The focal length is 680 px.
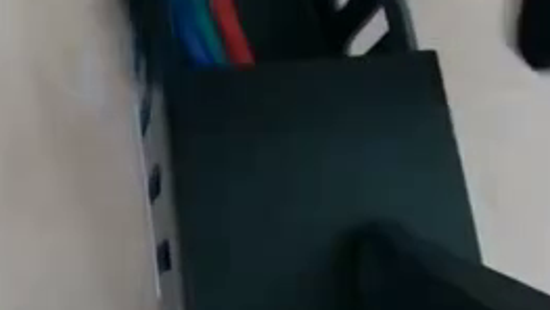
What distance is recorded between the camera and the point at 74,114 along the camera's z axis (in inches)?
6.10

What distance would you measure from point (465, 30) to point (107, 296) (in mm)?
113

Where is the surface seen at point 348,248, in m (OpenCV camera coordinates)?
(0.011, 0.015, 0.112)

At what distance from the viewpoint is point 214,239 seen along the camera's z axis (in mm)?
108

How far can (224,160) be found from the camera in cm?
11.2

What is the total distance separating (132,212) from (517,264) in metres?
0.091

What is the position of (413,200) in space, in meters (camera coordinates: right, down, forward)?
(0.021, 0.007, 0.115)

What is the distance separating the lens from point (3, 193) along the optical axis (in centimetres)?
14.6

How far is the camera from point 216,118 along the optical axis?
11.3 cm

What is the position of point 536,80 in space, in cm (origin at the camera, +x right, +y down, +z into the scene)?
(6.4, -1.9, 18.9)

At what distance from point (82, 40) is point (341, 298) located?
0.090 metres

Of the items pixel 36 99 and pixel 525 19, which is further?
pixel 36 99

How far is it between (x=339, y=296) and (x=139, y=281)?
0.057 m

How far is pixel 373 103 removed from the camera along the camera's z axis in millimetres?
120

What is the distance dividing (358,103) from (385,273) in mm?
29

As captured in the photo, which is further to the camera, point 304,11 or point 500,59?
point 500,59

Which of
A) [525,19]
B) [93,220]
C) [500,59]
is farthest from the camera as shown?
[500,59]

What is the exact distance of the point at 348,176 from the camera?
115mm

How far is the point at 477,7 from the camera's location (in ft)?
0.626

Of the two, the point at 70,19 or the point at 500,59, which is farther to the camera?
the point at 500,59

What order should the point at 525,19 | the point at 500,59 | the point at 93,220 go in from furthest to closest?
the point at 500,59 → the point at 93,220 → the point at 525,19

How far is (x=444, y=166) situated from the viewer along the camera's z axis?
11.8cm

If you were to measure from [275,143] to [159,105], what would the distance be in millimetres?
20
